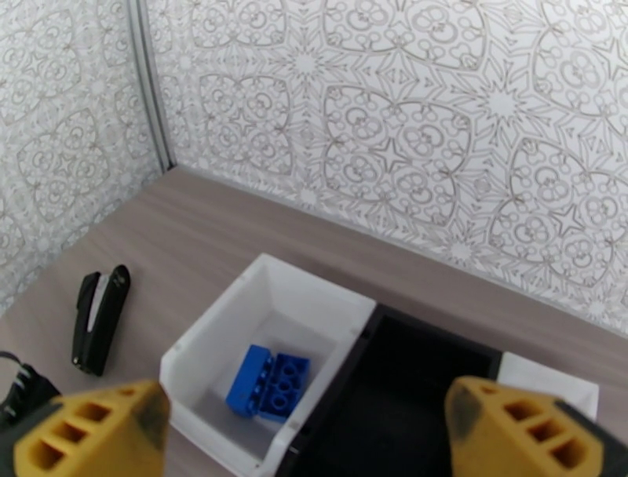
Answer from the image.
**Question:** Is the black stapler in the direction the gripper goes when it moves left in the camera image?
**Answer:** yes

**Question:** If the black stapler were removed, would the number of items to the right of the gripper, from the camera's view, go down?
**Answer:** no

